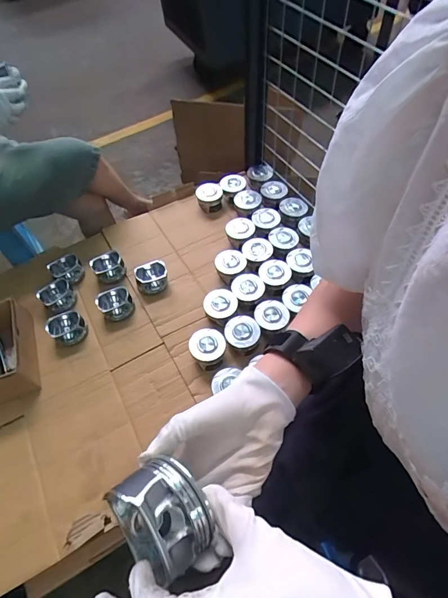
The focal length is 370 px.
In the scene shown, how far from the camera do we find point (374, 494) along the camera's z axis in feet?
1.493

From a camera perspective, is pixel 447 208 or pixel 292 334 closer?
pixel 447 208

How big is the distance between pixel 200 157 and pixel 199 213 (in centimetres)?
32.3

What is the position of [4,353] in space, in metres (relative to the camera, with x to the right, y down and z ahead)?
(-0.477, 0.119, 0.801)

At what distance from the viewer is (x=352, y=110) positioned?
0.273m

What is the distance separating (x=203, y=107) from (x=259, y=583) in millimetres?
1143

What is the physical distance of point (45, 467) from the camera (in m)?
0.693

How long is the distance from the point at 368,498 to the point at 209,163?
1121 mm

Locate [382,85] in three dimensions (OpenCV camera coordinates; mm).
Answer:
(107, -144, 248)

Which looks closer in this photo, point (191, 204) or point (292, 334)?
point (292, 334)

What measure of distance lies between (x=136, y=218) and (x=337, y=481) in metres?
0.812

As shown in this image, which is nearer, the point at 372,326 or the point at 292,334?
the point at 372,326

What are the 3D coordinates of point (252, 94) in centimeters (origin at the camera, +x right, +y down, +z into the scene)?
(7.2, -50.6, 91.1)

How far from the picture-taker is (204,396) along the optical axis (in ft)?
2.447

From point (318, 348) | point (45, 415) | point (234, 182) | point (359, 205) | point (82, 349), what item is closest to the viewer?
point (359, 205)

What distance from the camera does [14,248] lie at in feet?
3.297

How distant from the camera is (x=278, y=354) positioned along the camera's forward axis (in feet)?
1.250

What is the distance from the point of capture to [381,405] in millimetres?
318

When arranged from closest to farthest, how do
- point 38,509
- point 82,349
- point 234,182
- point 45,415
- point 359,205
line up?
1. point 359,205
2. point 38,509
3. point 45,415
4. point 82,349
5. point 234,182

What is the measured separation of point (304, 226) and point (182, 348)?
431mm

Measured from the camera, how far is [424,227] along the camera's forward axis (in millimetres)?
255

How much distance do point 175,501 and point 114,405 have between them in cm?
52.9

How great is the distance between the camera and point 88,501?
66.3 centimetres
